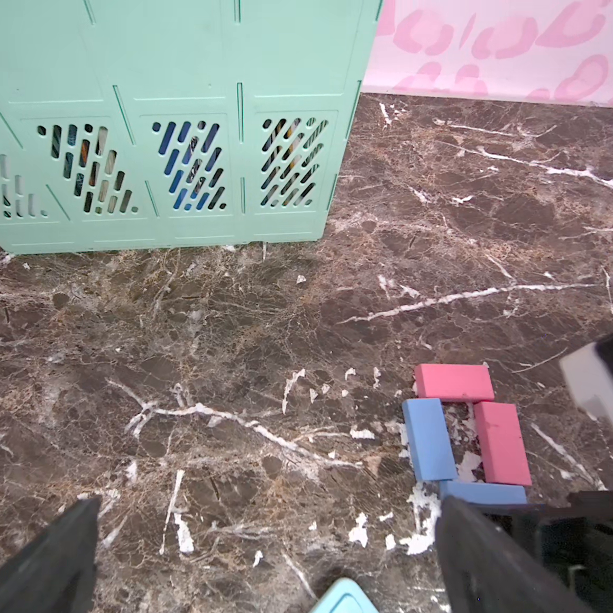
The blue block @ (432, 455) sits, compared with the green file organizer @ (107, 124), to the right in the photo.
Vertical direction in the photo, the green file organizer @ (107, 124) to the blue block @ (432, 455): down.
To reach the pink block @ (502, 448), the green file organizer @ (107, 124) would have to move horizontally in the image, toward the right.
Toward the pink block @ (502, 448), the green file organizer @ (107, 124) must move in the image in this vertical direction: down.
